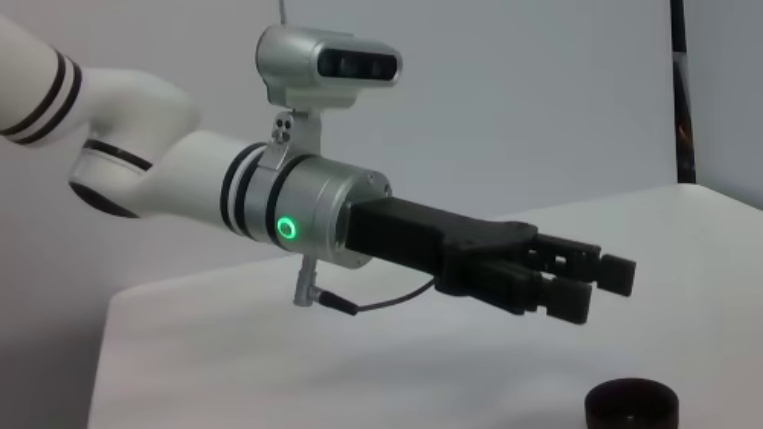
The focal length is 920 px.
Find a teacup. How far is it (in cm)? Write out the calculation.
Location: (632, 412)
Endpoints: (586, 416), (678, 416)
Size in the image = 678 - 586 = 92 px
True size: about 4.8 cm
Distance = focal length * true size / size in the image = 920 * 4.8 / 92 = 48.0 cm
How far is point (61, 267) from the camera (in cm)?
80.7
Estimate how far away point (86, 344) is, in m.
0.82
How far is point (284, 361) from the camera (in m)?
0.65
